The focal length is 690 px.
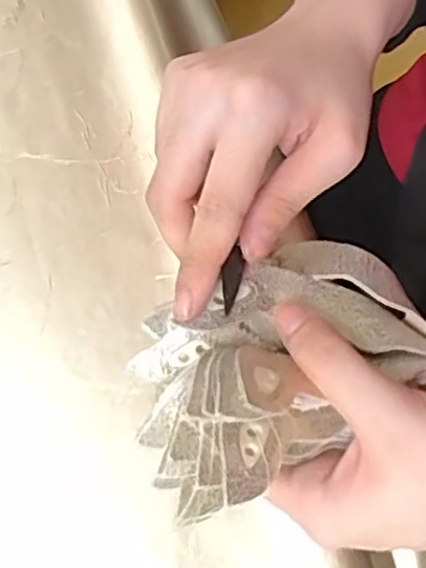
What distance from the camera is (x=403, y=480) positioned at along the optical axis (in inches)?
9.84

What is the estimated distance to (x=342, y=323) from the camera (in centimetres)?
27.9

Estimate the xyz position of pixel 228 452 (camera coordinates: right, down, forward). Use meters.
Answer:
(0.005, 0.052, 0.245)

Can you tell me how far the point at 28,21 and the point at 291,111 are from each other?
230mm

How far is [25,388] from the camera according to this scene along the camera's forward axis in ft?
1.230

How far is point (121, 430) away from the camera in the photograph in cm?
37.5

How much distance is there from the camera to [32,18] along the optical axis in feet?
1.324

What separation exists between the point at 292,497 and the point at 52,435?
15.2 cm

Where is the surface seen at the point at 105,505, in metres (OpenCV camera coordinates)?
(-0.053, 0.104, 0.373)

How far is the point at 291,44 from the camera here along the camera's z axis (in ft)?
0.897

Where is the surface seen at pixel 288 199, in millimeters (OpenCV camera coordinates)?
(29, -33, 270)

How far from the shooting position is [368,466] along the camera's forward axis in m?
0.254

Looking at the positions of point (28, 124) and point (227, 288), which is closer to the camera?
point (227, 288)

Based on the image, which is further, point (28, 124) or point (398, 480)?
point (28, 124)

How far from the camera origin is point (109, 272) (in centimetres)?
38.6

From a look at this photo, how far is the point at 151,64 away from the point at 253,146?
18.3cm

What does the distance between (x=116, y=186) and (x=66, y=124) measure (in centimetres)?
4.8

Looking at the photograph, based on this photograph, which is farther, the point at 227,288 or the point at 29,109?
the point at 29,109

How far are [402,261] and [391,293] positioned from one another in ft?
0.597

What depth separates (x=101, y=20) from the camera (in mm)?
404

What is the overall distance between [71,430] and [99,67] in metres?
0.201
